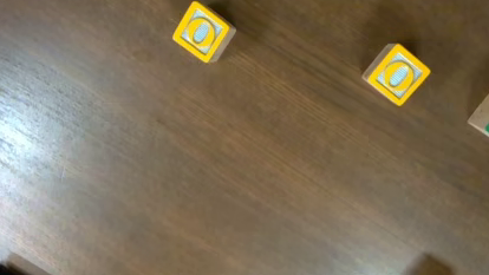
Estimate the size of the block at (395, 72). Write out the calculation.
True span ≈ 3.4 cm
Edges: (376, 57), (415, 89)
Apparent span = √((415 − 376)² + (89 − 57)²) = 50 px
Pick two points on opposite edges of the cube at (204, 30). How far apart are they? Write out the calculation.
True span ≈ 3.0 cm
Edges: (190, 51), (216, 14)
Apparent span = √((216 − 190)² + (51 − 14)²) = 45 px
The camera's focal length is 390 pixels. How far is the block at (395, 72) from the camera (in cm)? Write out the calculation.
Depth = focal length × true span / apparent span = 390 × 3.4 / 50 = 26.5 cm
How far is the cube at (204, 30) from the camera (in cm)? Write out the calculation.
Depth = focal length × true span / apparent span = 390 × 3.0 / 45 = 26.0 cm
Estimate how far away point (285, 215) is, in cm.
33.3
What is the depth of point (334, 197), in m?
0.32
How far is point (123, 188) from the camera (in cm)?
34.6
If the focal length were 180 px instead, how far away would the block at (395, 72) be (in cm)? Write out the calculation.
Depth = focal length × true span / apparent span = 180 × 3.4 / 50 = 12.2 cm
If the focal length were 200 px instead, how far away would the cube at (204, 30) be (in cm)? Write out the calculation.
Depth = focal length × true span / apparent span = 200 × 3.0 / 45 = 13.3 cm
